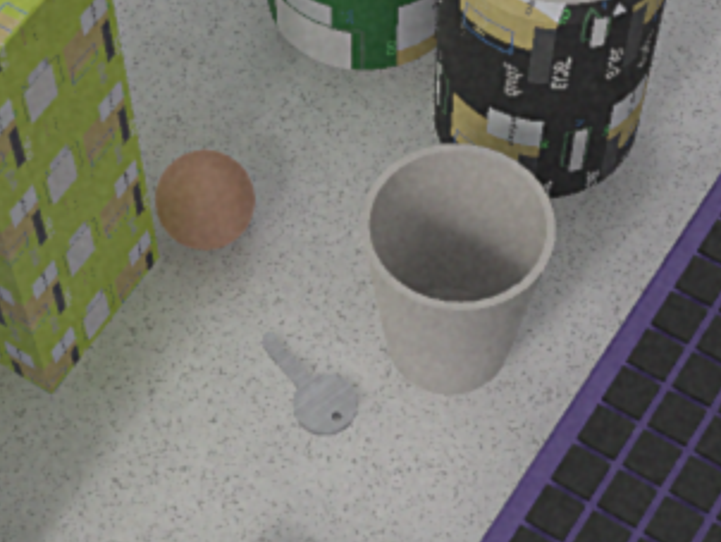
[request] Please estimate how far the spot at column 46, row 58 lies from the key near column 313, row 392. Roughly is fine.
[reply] I get 194 mm.
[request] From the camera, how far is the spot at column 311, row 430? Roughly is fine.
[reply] Roughly 727 mm from the viewpoint.
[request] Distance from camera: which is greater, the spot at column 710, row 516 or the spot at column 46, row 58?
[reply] The spot at column 710, row 516 is the more distant one.
